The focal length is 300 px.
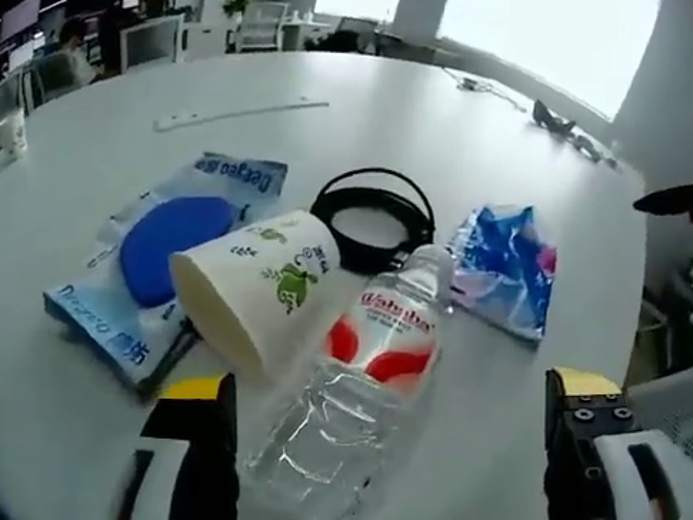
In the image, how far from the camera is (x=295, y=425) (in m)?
0.102

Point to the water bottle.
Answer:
(353,396)

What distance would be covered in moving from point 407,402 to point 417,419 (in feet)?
0.179

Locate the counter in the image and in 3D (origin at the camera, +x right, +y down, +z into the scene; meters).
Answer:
[496, 367], at (0.101, 0.076, 0.181)

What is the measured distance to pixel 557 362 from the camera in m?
0.186

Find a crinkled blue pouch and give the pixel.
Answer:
(507,267)

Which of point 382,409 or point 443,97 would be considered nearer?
point 382,409

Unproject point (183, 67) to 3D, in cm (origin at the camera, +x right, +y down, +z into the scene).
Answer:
(-46.8, -51.2, 61.9)

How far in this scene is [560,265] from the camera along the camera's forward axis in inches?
10.74

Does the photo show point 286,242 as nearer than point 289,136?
Yes

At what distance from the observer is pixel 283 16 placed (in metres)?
2.314

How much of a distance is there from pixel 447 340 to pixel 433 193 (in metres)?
0.186

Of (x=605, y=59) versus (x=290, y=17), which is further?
(x=290, y=17)

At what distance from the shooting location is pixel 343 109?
0.474 m

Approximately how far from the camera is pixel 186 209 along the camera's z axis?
0.222 metres

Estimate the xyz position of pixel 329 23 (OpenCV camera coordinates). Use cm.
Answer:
(-27.9, -261.2, 261.6)

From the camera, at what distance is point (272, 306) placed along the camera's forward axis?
13.3 cm

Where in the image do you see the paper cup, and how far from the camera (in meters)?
[256,289], 0.129 meters

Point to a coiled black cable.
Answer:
(375, 217)

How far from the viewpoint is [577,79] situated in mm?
1390

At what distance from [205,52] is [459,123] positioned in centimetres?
284.6

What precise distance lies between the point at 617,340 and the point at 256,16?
134.35 inches
